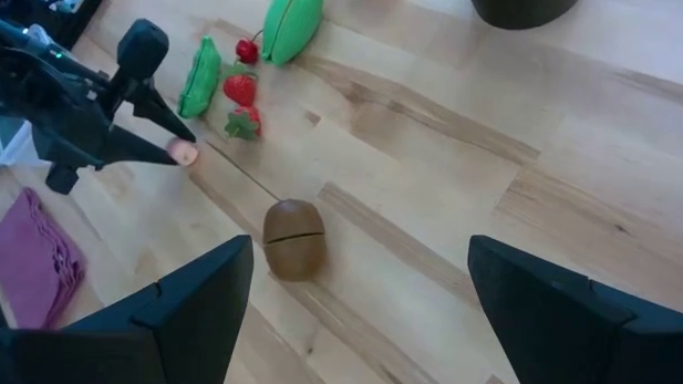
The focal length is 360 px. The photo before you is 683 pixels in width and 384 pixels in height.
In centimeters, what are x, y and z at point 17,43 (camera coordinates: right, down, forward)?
(-25.5, -11.7, 27.5)

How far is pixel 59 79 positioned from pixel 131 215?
19.4cm

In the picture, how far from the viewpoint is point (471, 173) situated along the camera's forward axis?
26.7cm

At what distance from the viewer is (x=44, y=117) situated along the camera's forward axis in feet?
0.858

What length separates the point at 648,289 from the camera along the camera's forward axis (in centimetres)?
20.9

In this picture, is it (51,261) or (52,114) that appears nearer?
(52,114)

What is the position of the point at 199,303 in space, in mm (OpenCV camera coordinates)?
(-28, 22, 70)

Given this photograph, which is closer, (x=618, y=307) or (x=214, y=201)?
(x=618, y=307)

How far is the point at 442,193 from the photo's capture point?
0.896 ft

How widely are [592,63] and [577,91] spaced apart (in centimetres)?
2.2

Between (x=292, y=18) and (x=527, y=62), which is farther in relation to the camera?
(x=292, y=18)

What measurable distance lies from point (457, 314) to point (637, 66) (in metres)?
0.204

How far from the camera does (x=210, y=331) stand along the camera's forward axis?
0.076 metres

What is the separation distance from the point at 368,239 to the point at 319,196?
0.199 ft

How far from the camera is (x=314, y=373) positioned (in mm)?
282

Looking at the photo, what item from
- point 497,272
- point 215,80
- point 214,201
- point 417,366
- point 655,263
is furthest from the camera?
point 215,80

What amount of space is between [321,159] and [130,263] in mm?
260

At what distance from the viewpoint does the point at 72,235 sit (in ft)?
1.520

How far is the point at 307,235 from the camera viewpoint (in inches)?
10.79

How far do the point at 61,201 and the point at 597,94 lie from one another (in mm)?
625

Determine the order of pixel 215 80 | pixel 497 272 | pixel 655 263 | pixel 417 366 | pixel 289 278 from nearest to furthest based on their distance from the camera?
pixel 497 272, pixel 655 263, pixel 417 366, pixel 289 278, pixel 215 80

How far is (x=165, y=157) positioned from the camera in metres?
0.384

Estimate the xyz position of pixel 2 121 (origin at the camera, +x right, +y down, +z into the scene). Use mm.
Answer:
(-510, -107, 528)
